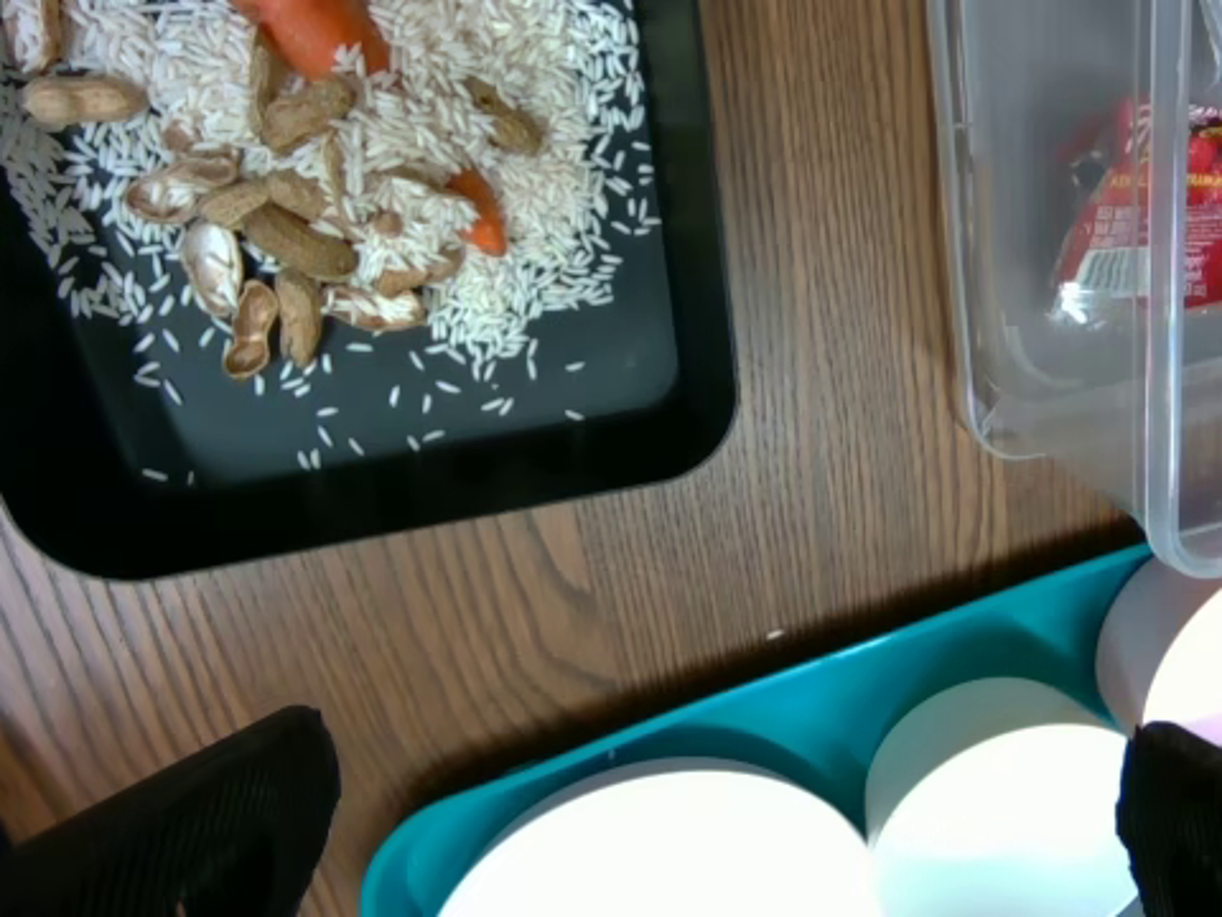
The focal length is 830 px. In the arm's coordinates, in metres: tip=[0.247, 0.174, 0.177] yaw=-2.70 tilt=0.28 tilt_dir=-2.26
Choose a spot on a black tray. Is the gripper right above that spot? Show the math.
Black tray: at (75, 429)
Going straight down, the gripper lands at: (582, 381)
Offset right in the image ≈ -0.138 m
Offset up in the image ≈ -0.004 m
Image right, in the arm's axes = (cos(yaw), sin(yaw)) = (cos(-2.70), sin(-2.70)) = (-0.904, -0.427)
Image up, in the arm's axes = (-sin(yaw), cos(yaw)) = (0.427, -0.904)
Move = offset right * image right + offset up * image up = -0.138 * (-0.904, -0.427) + (-0.004) * (0.427, -0.904) = (0.123, 0.063) m
Target = tip + move = (0.247, 0.174) + (0.123, 0.063) = (0.370, 0.237) m
Length of the move = sqrt(0.123^2 + 0.063^2) = 0.138 m
Lined up (within 0.02 m)? 0.138 >= 0.02, so no
